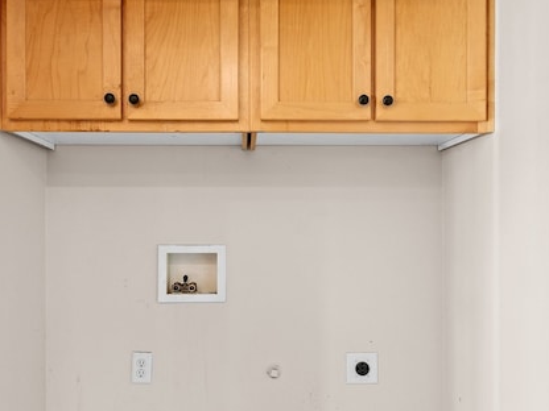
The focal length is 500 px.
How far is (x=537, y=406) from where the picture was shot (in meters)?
1.15

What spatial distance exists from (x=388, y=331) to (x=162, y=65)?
1112 millimetres

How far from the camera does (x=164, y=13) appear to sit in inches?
53.4

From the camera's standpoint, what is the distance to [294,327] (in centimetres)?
169

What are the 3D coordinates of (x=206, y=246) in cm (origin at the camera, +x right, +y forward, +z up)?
(-23, 168, -14)

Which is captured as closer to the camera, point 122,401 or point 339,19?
point 339,19

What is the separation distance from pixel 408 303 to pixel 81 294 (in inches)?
43.5

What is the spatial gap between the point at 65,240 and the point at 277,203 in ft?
2.38

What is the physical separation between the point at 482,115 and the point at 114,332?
131cm

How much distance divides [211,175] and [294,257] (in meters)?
0.39

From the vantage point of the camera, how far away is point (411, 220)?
1.73 meters

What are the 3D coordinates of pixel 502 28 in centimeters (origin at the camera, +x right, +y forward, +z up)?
(59, 136, 46)

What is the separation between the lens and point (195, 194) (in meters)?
1.69

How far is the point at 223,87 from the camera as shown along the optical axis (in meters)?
1.37

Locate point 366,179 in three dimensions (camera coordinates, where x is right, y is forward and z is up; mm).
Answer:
(309, 1731, 85)

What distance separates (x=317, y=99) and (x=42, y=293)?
1080 millimetres

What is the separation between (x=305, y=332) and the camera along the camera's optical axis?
1.69m

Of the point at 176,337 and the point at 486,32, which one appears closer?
the point at 486,32

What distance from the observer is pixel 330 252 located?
1.71m

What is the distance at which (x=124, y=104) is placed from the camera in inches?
53.2

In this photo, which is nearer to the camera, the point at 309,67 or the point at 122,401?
the point at 309,67
